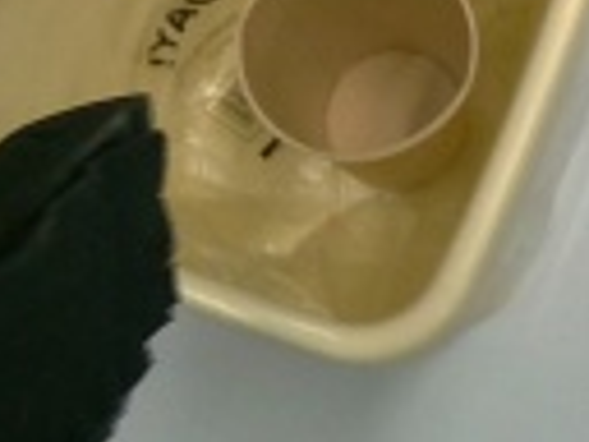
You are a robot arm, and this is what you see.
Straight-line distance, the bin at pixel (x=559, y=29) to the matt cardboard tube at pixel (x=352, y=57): 16.0 centimeters.
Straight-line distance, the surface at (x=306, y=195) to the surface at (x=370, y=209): 2.5 centimeters.
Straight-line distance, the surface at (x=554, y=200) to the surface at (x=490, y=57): 5.9 centimeters.
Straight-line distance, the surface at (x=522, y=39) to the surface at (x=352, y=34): 6.3 centimeters.
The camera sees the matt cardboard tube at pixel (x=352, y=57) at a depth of 38.1 centimeters.
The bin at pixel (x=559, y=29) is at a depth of 22.8 centimeters.
